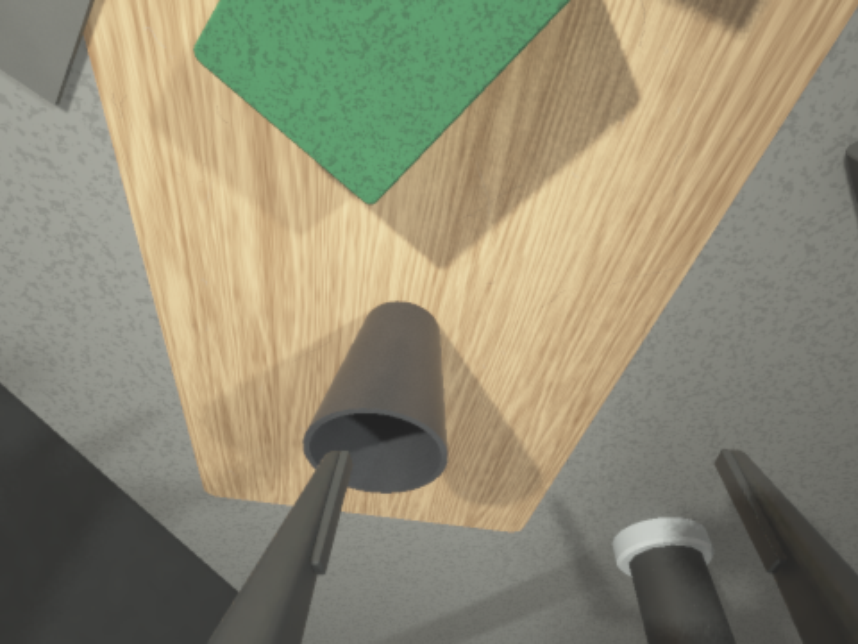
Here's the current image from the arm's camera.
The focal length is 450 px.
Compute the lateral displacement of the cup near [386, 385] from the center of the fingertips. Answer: Should be 5.6 cm left.
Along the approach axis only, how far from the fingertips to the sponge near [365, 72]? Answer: I'd say 9.0 cm.
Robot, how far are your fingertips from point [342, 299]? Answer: Approximately 16.6 cm.
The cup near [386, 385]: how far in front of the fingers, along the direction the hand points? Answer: Looks like 5.9 cm.
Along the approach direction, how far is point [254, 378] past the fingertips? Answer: 13.4 cm in the pointing direction.
